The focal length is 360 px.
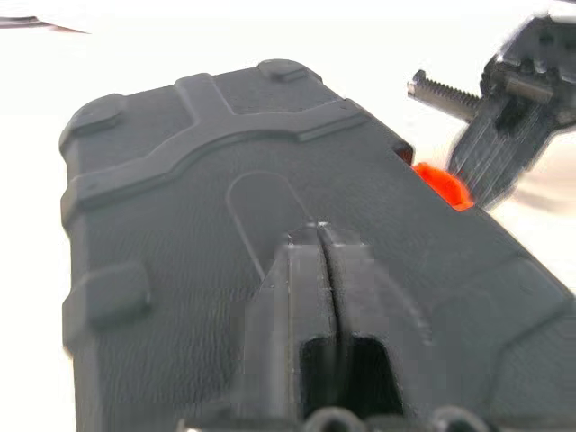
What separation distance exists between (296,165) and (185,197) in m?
0.04

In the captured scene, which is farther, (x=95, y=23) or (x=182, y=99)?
(x=95, y=23)

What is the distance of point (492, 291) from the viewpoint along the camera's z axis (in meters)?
0.11

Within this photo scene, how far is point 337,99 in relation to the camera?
0.18 meters

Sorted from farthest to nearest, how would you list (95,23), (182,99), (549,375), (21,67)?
1. (95,23)
2. (21,67)
3. (182,99)
4. (549,375)

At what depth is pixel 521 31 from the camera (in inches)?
6.15

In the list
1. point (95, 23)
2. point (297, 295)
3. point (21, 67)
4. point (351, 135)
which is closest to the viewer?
point (297, 295)

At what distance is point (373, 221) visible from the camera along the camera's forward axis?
124 mm

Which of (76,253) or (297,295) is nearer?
(297,295)

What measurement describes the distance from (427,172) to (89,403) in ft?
0.46

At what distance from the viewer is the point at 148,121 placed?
17.4 centimetres

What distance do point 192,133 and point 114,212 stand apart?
5.1 cm

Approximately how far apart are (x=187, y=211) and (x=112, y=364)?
55 mm

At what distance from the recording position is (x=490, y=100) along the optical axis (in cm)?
16.6

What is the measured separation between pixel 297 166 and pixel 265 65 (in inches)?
3.44

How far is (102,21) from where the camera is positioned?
39.1cm

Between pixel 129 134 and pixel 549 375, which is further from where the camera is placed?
pixel 129 134

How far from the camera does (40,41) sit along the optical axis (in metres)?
0.36

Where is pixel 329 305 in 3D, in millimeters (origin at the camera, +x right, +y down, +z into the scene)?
(8, 16, 63)

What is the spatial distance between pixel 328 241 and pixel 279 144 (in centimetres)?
8.0

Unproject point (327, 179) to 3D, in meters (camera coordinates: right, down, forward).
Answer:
(0.016, -0.015, 0.138)

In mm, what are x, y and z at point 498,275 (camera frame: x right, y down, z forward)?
(67, 18, 111)

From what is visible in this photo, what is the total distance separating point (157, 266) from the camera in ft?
0.37
